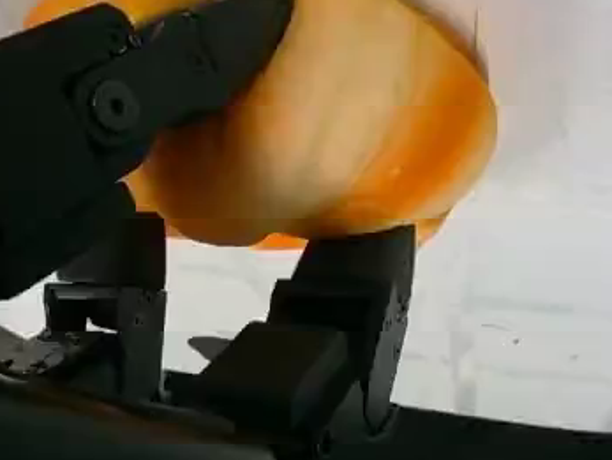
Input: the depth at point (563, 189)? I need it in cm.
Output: 19.3 centimetres
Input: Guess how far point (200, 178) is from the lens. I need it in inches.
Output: 5.0 inches
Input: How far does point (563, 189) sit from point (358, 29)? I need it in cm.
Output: 9.4 centimetres
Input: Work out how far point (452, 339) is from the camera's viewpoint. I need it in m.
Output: 0.314 metres
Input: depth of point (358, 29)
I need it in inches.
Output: 4.9 inches
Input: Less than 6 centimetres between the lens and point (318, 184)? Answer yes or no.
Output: no
